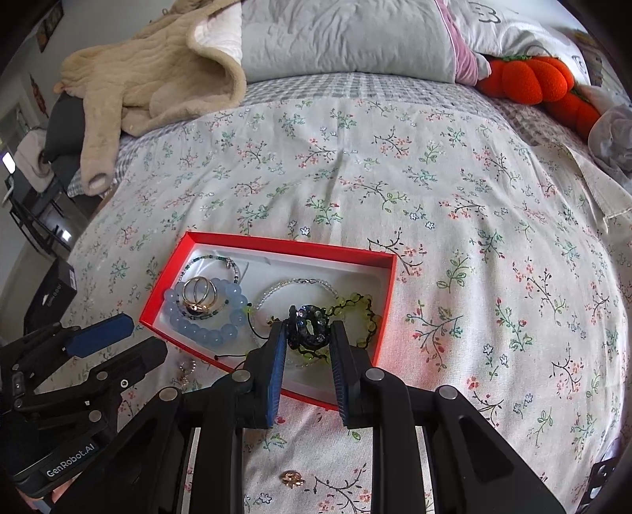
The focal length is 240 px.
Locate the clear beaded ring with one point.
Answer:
(300, 282)

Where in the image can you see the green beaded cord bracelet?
(357, 316)

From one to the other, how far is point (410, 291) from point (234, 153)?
36.4 centimetres

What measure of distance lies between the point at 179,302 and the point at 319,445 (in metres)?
0.152

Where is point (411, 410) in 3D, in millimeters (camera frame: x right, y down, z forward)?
(33, 46, 63)

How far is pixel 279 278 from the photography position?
175mm

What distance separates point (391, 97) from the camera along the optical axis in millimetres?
332

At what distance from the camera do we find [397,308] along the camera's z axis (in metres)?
0.180

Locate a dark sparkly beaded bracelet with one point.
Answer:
(307, 325)

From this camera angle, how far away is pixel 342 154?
0.316 meters

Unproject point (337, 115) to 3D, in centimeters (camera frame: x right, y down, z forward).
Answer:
(4.5, -24.0, 32.9)

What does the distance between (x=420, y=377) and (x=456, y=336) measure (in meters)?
0.041

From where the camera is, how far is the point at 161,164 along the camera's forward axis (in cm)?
44.7

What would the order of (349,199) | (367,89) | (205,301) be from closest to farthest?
(205,301)
(349,199)
(367,89)

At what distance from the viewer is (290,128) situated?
0.339m

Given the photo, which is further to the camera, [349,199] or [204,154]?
[204,154]

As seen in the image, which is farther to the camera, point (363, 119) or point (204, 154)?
point (204, 154)

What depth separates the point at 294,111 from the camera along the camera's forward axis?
34.4 centimetres

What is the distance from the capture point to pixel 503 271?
171 mm

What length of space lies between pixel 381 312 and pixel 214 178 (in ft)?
1.100
